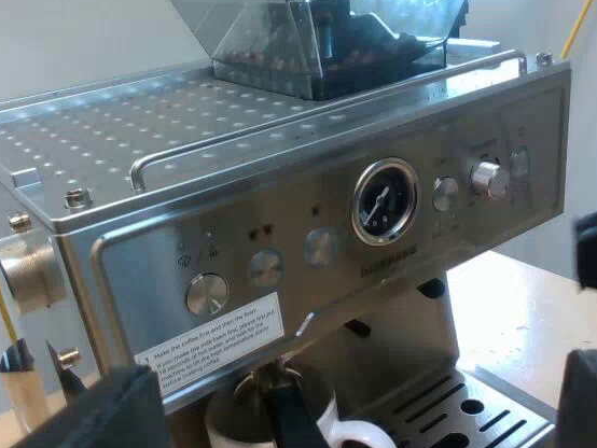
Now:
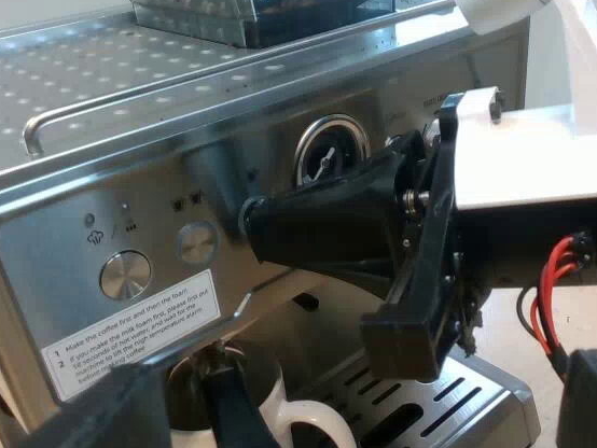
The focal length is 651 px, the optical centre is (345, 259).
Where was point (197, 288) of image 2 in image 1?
[265, 308]
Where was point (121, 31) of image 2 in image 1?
[201, 84]
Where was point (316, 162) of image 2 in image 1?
[372, 199]
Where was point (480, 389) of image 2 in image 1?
[525, 421]
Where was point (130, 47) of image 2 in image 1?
[211, 99]
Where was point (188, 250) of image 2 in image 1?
[259, 274]
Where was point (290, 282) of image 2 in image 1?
[346, 307]
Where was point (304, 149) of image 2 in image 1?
[362, 188]
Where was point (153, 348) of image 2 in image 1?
[226, 360]
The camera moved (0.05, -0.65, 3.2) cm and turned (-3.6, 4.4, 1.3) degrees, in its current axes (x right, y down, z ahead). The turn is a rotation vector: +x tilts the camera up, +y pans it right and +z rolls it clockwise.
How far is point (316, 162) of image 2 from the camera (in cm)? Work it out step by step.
In image 1: (372, 199)
Lens distortion: small
Corrected for the turn = (372, 199) rotated by (3.6, -4.4, -1.3) degrees = (320, 157)
Shift in y = 157 - 162 = -5 px, too small to triangulate
Depth by eye: about 29.0 cm
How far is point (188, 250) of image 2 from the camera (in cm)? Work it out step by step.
In image 1: (259, 274)
Lens distortion: small
Corrected for the turn = (259, 274) rotated by (3.6, -4.4, -1.3) degrees = (207, 236)
Shift in x = 207 - 188 = 19 px
Pixels from centre = 207 - 345 = -138 px
Depth = (focal length * move right - pixels from centre * move ahead) / shift = (651 * 0.05 - (-138) * 3.2) / 19 = (32.55 - (-441.6)) / 19 = 474.15 / 19 = 25.0 cm
